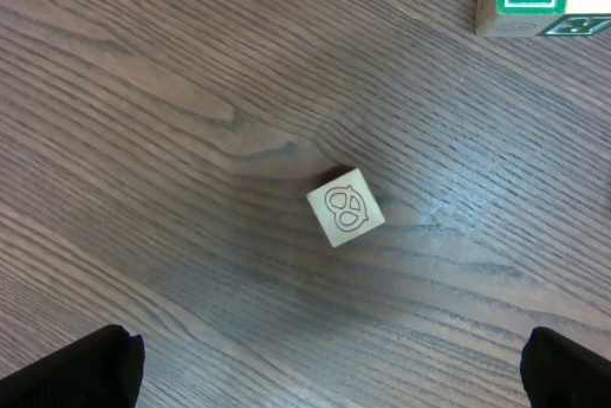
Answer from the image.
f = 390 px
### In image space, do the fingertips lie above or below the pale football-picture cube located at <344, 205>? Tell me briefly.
The fingertips appear below the pale football-picture cube located at <344, 205> in the picture.

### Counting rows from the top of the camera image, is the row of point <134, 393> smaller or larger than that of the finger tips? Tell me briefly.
The row number is larger for point <134, 393>.

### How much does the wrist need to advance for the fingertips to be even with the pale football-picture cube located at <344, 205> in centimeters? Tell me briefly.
Still 10.2 centimeters.

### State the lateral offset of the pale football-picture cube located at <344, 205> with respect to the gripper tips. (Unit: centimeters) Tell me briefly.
Just about 1.4 centimeters to the right.

